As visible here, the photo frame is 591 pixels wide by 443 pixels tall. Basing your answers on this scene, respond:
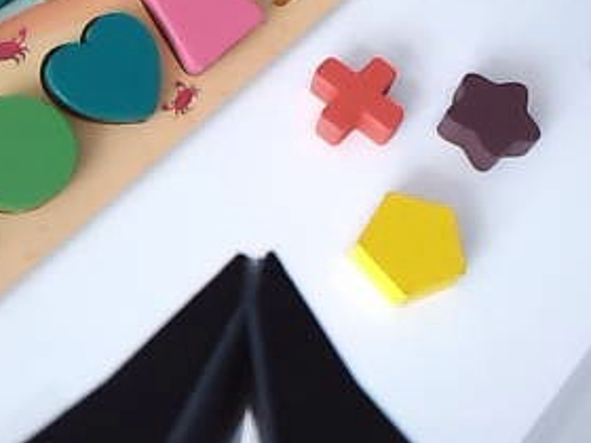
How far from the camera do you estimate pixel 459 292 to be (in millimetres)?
316

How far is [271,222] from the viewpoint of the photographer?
1.039 feet

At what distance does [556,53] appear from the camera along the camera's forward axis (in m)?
0.36

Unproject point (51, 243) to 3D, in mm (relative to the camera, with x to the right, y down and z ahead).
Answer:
(-72, 6, 288)

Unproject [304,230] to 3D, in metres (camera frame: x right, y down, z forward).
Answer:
(0.003, 0.003, 0.316)

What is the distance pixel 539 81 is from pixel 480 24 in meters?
0.03

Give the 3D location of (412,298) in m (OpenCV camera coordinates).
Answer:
(0.037, 0.024, 0.309)

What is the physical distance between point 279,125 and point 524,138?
8.6 cm

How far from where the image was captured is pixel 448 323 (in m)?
0.31

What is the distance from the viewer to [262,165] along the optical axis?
12.76 inches

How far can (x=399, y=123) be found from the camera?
0.33 m

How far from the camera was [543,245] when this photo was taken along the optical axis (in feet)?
1.08

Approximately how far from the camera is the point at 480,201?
13.06 inches

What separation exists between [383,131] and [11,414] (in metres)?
0.15

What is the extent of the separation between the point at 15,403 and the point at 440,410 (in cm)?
12.4

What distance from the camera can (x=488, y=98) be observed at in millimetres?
337
